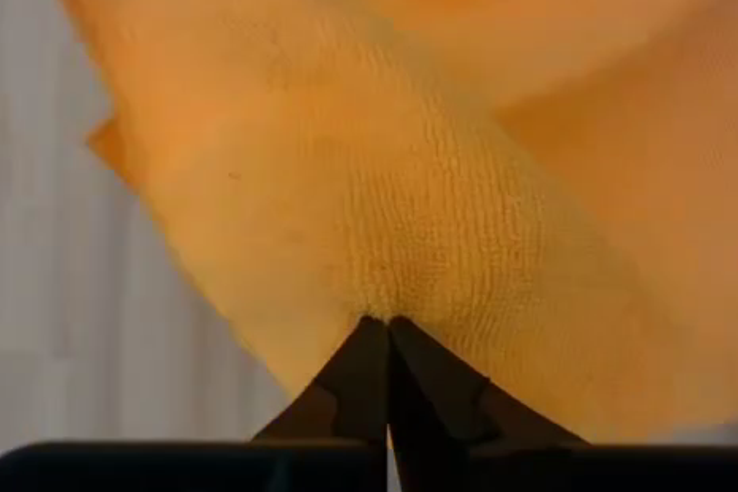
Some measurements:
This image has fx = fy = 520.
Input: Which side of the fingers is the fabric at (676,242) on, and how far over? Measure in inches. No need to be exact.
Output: right by 5 in
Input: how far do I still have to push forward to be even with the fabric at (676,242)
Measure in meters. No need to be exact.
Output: approx. 0.09 m
